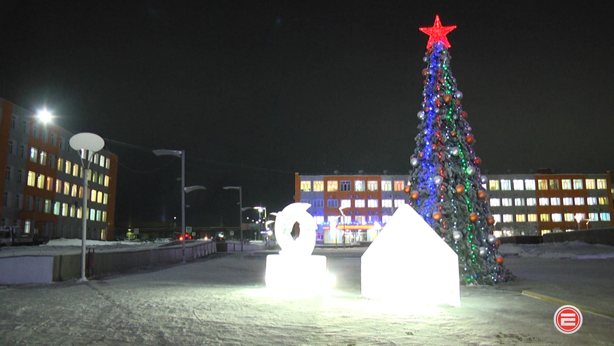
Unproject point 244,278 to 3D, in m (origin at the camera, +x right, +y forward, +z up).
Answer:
(-2.12, 16.31, -3.59)

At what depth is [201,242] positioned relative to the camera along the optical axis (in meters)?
39.3

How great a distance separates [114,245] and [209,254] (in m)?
11.0

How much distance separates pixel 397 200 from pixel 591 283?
64753mm

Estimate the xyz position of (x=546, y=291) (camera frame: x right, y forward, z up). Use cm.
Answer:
(597, 1196, -293)

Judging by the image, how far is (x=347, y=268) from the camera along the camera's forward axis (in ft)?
71.7

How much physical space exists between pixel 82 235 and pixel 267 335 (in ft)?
33.4

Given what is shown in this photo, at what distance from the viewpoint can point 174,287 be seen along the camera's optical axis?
12984mm

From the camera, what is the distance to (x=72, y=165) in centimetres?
6612

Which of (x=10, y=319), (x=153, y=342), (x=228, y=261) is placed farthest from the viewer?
(x=228, y=261)

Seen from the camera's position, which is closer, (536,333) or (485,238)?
(536,333)

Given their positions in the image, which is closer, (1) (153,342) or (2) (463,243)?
(1) (153,342)

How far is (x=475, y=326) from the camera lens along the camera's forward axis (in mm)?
7535

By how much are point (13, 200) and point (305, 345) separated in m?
53.9

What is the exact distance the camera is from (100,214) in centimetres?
7381

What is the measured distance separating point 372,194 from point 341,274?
61.0m

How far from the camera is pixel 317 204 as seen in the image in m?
78.2

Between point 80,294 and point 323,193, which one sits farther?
point 323,193

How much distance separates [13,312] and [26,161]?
51.5 meters

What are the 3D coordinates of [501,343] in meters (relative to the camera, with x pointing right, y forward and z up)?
(2.56, 6.34, -2.25)

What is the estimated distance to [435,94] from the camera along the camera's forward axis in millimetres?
14664

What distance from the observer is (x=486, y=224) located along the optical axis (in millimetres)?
14344

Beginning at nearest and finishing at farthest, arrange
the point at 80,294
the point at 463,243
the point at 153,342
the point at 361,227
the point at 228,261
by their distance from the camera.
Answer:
the point at 153,342, the point at 80,294, the point at 463,243, the point at 228,261, the point at 361,227
